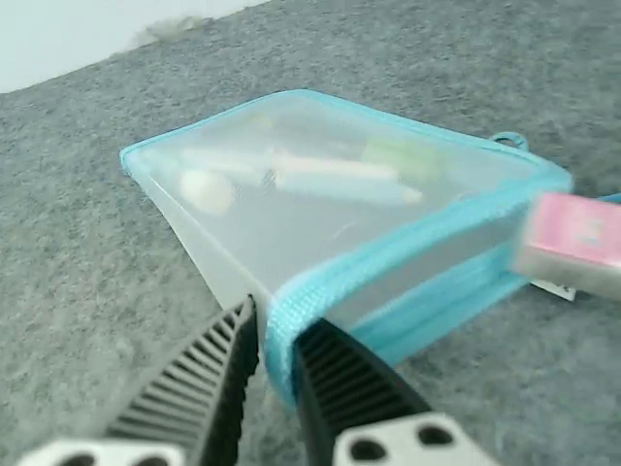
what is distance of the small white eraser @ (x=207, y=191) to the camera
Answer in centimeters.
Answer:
approx. 19.7 centimeters
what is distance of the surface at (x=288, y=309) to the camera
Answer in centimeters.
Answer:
approx. 11.1 centimeters
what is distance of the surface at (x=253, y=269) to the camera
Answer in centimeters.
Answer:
approx. 15.0 centimeters
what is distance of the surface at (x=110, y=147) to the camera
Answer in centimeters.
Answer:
approx. 28.8 centimeters
